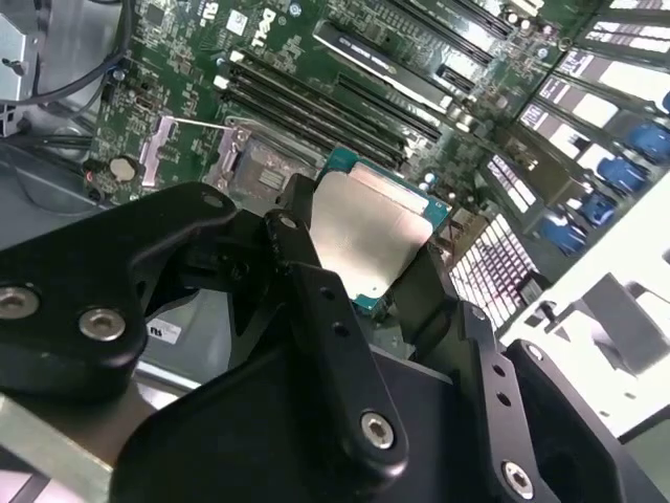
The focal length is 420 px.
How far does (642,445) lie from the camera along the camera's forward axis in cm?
177.2

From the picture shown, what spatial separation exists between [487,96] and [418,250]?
21.5cm

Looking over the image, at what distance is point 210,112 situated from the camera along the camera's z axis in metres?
0.32

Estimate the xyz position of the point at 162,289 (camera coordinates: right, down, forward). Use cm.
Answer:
(-4.0, 0.9, 9.6)

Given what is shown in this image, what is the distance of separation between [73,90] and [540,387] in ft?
1.01

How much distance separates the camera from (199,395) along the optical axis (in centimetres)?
6.4

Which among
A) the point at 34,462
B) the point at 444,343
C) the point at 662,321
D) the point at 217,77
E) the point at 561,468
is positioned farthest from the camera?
the point at 662,321

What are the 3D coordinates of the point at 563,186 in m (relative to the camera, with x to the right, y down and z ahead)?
(0.127, -0.035, 0.227)

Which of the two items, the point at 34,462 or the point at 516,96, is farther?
the point at 516,96

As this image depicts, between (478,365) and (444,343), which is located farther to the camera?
(444,343)

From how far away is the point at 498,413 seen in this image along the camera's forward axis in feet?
0.26

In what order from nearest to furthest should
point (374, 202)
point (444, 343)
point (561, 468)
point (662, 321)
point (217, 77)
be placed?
point (561, 468) → point (444, 343) → point (374, 202) → point (217, 77) → point (662, 321)

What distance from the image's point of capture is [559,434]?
0.09 metres

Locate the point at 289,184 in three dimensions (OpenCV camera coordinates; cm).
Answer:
(-1.5, -2.2, 14.2)

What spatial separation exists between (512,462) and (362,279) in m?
0.09

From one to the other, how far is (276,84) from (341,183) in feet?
0.68

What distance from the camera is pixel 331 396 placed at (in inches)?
2.50

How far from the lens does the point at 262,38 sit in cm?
29.3

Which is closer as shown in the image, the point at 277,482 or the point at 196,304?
the point at 277,482

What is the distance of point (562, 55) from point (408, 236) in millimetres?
240

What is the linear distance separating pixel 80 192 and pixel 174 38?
0.527ft

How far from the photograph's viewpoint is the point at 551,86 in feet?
0.98

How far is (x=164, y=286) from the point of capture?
0.10 metres
